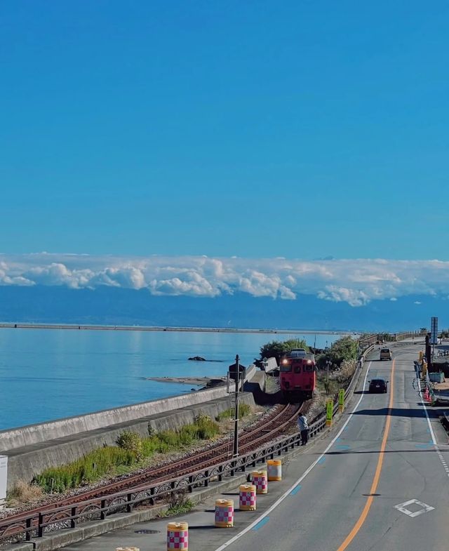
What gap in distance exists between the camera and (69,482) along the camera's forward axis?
27531 millimetres

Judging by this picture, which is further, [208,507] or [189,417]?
[189,417]

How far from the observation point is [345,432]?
40.7 metres

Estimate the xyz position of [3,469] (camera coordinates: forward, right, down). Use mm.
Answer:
(21391, -6036, 5280)

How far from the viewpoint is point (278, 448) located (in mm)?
30625

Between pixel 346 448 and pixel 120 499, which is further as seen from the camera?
pixel 346 448

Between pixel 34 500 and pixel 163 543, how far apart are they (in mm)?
10238

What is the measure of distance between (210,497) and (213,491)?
405 millimetres

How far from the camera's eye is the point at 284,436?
133 ft

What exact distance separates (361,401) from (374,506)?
37.7 meters

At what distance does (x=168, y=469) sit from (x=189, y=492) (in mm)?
9852

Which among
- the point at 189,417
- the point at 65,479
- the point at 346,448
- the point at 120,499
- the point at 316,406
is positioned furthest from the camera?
the point at 316,406

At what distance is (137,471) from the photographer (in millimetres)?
31906

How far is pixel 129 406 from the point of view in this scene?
40.3m

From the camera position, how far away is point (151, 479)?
2884cm

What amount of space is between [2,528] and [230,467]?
9328mm

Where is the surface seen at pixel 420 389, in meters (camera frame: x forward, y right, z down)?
(66.81, 16.70, 9.68)

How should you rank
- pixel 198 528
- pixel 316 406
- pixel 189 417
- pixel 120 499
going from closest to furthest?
1. pixel 198 528
2. pixel 120 499
3. pixel 189 417
4. pixel 316 406

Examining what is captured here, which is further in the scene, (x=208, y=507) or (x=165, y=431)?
(x=165, y=431)

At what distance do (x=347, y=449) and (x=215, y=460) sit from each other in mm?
5847

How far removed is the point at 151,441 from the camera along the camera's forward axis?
1437 inches

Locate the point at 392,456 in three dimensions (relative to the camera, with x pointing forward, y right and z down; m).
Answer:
(31.86, 6.82, 7.35)

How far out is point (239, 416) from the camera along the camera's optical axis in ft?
164
